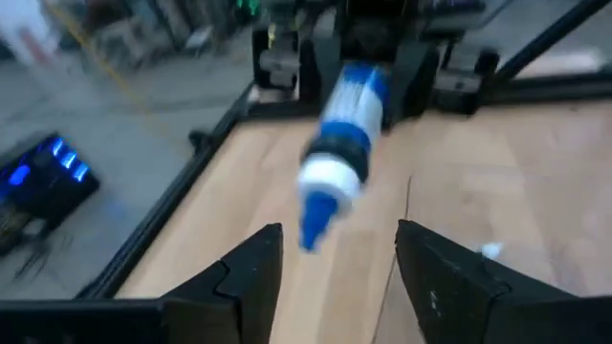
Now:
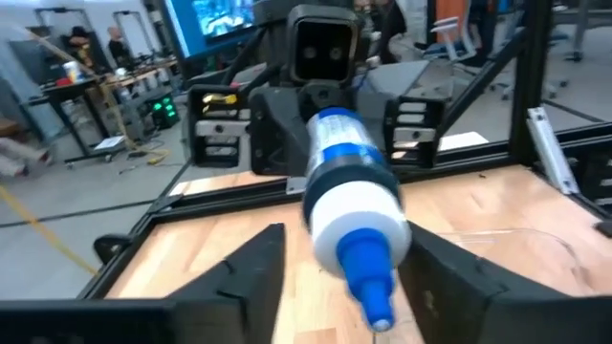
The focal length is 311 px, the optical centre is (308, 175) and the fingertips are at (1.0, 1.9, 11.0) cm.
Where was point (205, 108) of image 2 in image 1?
[269, 43]
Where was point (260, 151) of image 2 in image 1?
[307, 88]
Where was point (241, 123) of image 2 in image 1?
[296, 64]
